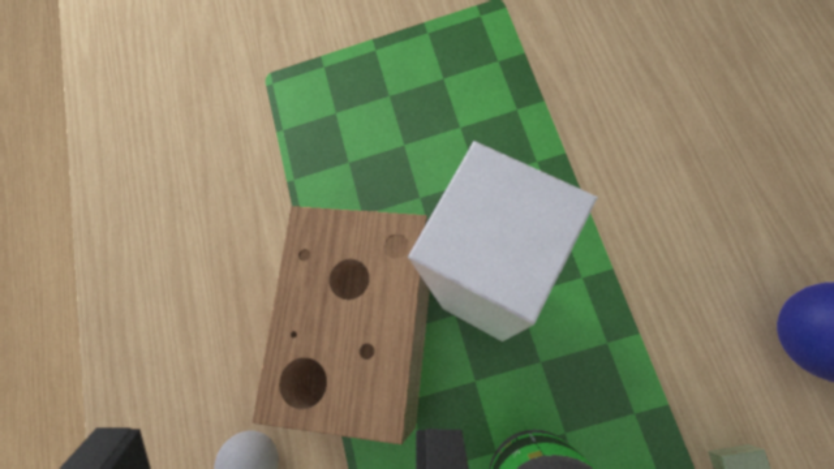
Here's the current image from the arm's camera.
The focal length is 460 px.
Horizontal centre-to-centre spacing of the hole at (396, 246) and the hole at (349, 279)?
Approximately 3.4 centimeters.
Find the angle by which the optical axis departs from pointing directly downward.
Approximately 16 deg.
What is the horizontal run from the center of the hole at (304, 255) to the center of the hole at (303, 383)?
Approximately 7.4 centimeters.
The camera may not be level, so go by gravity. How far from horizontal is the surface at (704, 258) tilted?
Approximately 0 deg.
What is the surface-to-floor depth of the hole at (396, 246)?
Approximately 0.3 centimeters.
